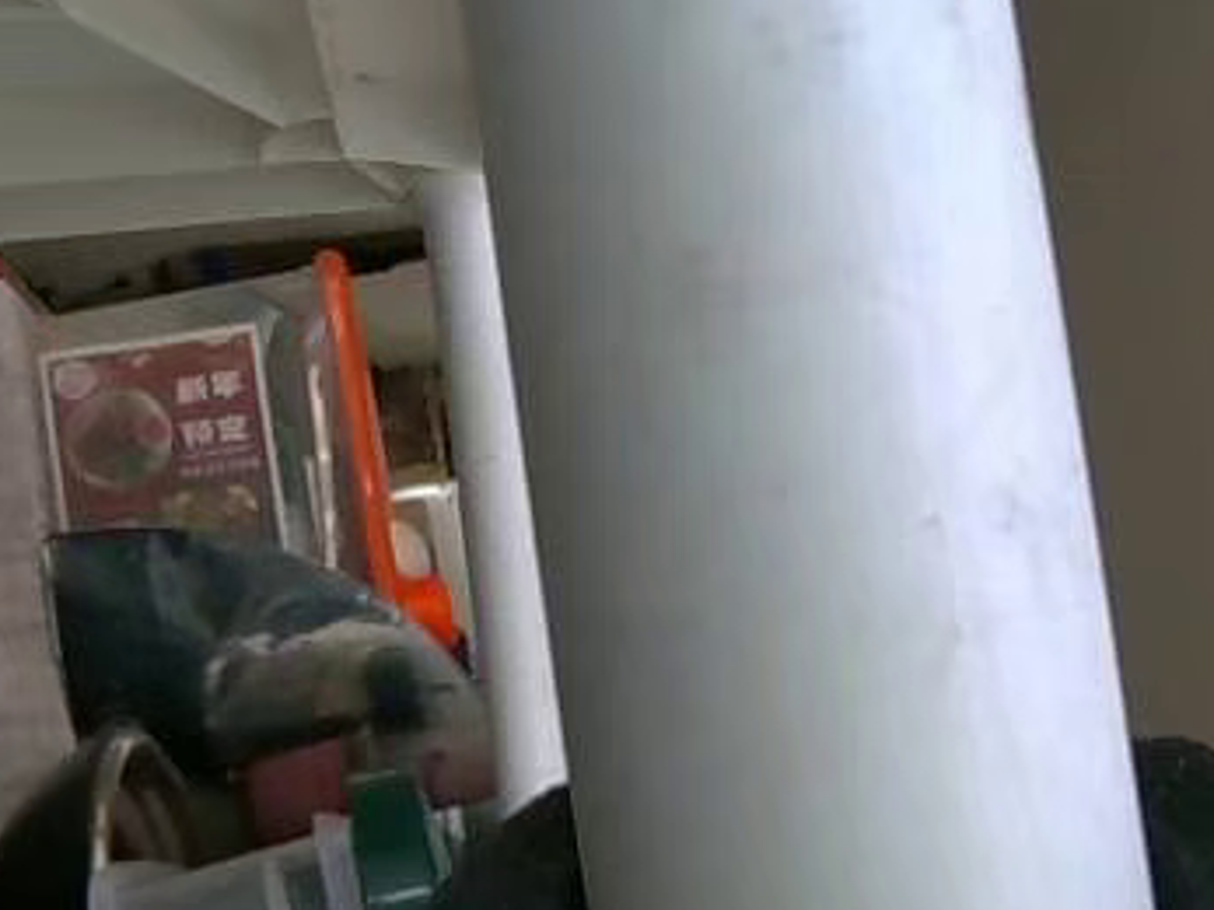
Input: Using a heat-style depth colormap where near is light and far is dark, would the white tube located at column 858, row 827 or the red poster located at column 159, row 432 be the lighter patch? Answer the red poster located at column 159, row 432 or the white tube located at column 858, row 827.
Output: The white tube.
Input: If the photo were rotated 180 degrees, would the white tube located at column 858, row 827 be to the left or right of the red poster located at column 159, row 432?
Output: Left.
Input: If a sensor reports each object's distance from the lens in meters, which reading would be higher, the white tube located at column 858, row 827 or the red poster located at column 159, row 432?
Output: The red poster.
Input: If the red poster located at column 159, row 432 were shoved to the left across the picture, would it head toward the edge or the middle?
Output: The edge.
